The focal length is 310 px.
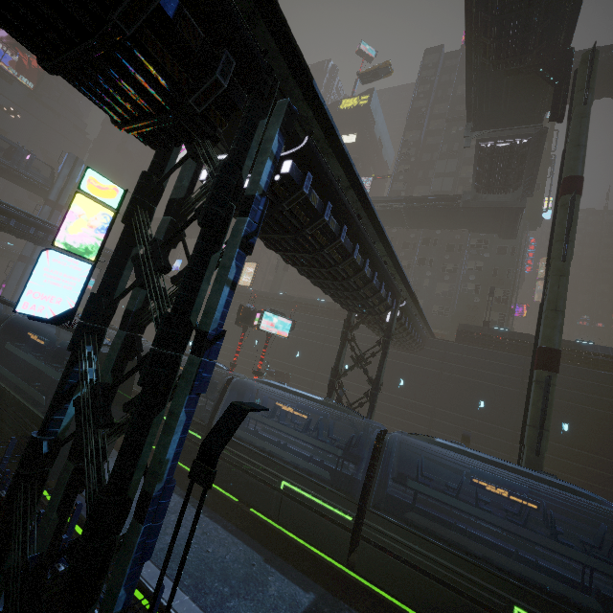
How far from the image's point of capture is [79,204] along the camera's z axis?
6.18m

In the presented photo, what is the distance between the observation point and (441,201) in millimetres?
33031

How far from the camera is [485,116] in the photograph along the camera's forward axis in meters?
24.6

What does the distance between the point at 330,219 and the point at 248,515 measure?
550 inches

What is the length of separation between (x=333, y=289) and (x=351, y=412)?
220 inches

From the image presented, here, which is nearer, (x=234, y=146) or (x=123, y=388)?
(x=234, y=146)

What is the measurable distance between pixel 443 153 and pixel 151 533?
171 feet

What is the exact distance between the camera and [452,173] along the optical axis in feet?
141

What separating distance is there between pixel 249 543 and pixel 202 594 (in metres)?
3.31

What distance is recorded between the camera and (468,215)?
32.8 meters

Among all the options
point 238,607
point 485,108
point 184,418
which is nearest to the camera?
point 184,418

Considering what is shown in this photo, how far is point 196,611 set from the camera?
7961 mm

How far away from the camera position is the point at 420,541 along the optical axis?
1035 centimetres

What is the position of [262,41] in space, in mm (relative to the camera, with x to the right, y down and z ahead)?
(-835, -5073, 5871)

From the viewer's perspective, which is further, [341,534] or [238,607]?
[341,534]

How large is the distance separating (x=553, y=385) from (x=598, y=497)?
5.10 metres

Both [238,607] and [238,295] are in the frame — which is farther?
[238,295]

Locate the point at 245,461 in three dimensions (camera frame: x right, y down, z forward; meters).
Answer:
(-2.81, 7.16, 14.18)

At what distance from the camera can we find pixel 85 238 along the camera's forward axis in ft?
20.9

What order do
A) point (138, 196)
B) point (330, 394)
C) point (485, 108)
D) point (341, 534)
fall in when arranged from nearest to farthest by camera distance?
point (138, 196) → point (341, 534) → point (330, 394) → point (485, 108)

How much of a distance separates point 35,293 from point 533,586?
670 inches

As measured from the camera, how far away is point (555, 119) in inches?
707

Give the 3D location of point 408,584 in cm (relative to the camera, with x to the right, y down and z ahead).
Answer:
(341, 929, 1023)
